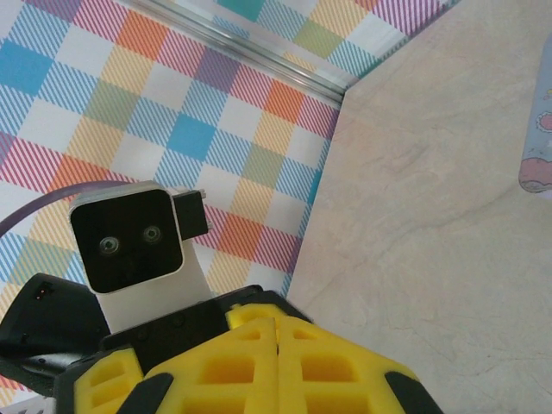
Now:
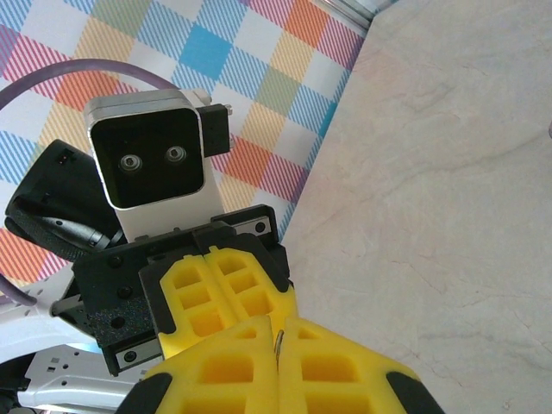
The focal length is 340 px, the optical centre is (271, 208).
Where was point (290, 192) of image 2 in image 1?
[285, 263]
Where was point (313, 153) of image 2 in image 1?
[304, 221]
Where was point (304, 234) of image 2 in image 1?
[302, 305]
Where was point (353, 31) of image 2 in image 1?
[328, 105]
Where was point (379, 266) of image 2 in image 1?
[383, 335]
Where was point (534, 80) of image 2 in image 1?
[498, 135]
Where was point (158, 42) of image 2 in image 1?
[146, 132]
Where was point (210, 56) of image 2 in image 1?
[195, 140]
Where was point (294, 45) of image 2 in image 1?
[275, 122]
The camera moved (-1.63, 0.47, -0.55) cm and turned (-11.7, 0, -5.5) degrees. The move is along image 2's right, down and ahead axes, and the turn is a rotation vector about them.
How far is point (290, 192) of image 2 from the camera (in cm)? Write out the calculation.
Match in image 1: (285, 263)
Lens distortion: small
Corrected for the turn = (285, 263) rotated by (11.7, 0, 5.5) degrees = (283, 194)
Parallax in x = 283 - 290 = -7 px, too small to triangulate
Estimated depth ≈ 80.9 cm
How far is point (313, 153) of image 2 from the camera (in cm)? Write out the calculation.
Match in image 1: (304, 221)
Lens distortion: small
Corrected for the turn = (304, 221) rotated by (11.7, 0, 5.5) degrees = (306, 154)
Parallax in x = 306 - 313 = -7 px, too small to triangulate
Estimated depth ≈ 81.7 cm
